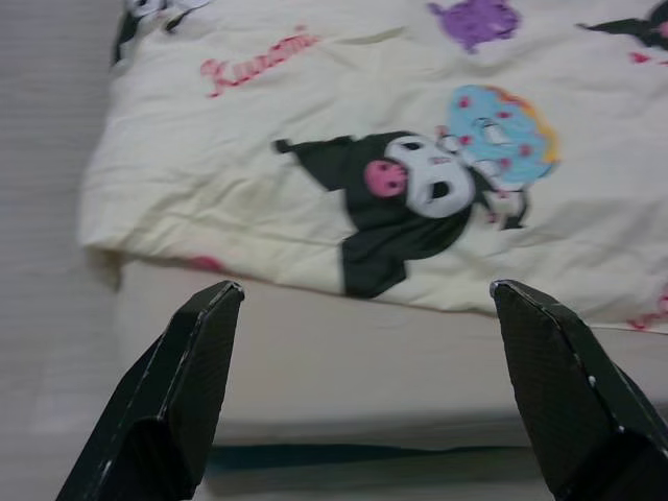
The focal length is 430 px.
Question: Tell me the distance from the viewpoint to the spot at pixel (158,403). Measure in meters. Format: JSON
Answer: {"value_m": 0.067}

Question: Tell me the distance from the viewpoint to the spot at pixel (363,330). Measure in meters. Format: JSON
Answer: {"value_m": 0.403}

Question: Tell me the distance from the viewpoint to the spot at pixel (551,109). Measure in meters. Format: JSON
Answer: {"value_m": 0.473}

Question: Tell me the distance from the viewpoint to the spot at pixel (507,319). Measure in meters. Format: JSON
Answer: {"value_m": 0.106}

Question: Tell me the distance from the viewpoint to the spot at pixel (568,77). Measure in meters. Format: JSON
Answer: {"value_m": 0.498}

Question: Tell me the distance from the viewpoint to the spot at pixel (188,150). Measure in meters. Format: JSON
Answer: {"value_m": 0.418}

